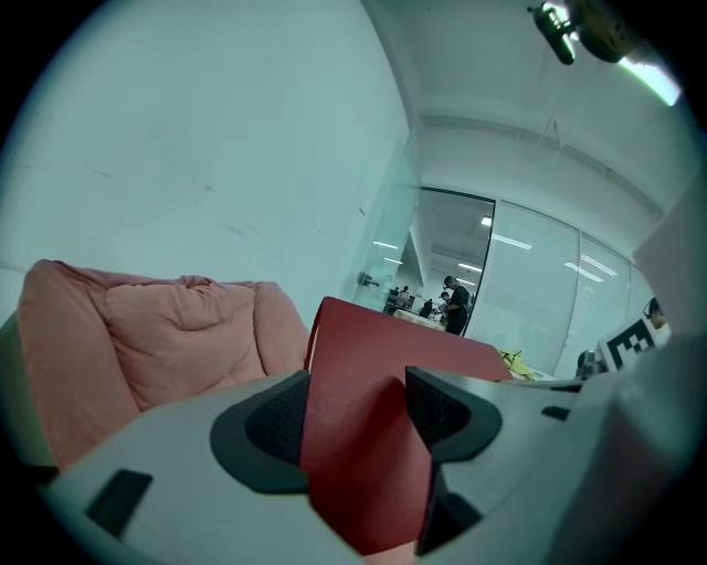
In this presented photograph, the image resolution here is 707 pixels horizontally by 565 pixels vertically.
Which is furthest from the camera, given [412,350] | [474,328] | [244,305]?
[474,328]

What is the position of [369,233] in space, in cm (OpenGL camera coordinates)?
(11.0, 36.9, -115.8)

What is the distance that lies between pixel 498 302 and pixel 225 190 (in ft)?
6.645

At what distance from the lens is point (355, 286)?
100.1 centimetres

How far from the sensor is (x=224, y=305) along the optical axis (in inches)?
12.20

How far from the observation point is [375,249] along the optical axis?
1.166 meters

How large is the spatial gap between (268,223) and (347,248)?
0.527 meters

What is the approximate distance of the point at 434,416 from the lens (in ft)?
0.233

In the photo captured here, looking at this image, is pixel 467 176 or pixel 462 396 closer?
pixel 462 396

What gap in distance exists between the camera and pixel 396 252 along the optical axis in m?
1.542

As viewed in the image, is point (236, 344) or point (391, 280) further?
point (391, 280)

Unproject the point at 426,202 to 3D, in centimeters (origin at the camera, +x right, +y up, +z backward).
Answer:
(110.0, 124.5, -224.4)

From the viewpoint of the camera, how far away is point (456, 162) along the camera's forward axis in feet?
5.057

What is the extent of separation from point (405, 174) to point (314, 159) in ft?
3.305

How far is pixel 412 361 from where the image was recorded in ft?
0.411

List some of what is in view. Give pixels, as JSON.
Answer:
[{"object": "red book", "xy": [363, 441]}]

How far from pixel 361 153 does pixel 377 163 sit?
0.206m

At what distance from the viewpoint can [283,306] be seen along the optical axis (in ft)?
1.677
